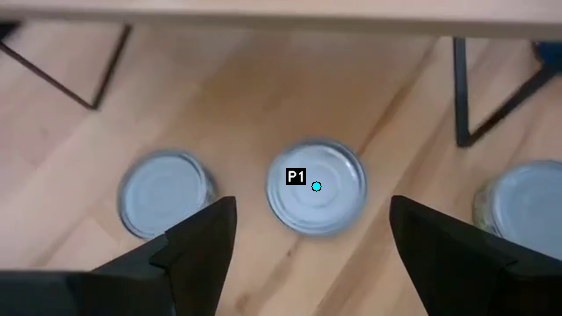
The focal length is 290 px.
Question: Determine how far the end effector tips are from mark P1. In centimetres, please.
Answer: Roughly 14.3 cm.

